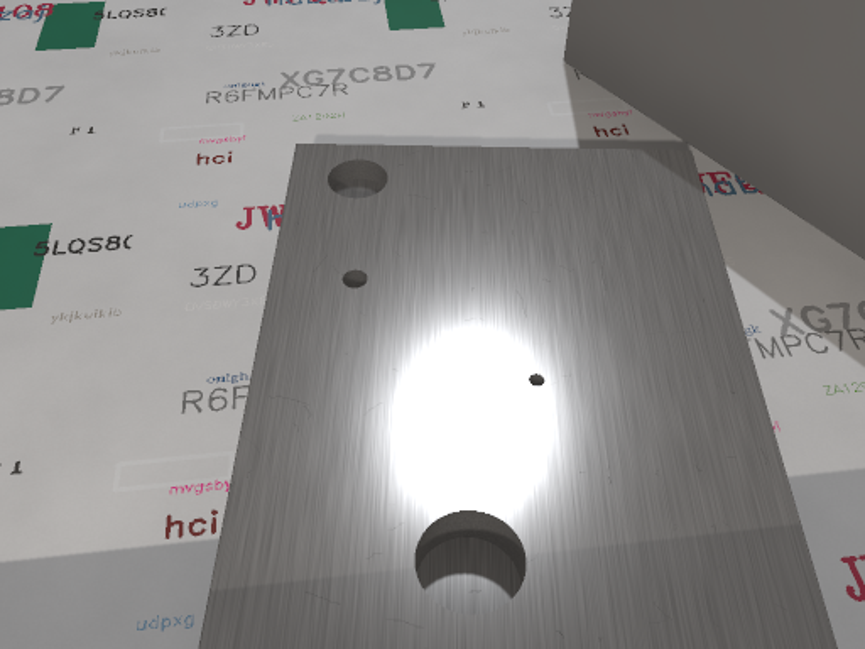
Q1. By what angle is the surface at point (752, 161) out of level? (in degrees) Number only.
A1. 90

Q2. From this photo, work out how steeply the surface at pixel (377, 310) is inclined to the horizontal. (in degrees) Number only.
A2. 0

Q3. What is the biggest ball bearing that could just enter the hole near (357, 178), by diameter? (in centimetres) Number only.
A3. 2

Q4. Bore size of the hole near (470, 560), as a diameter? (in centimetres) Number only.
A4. 3

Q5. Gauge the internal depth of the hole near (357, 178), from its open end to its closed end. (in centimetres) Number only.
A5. 1

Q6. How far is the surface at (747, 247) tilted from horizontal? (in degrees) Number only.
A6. 0

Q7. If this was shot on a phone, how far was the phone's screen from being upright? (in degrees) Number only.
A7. 49

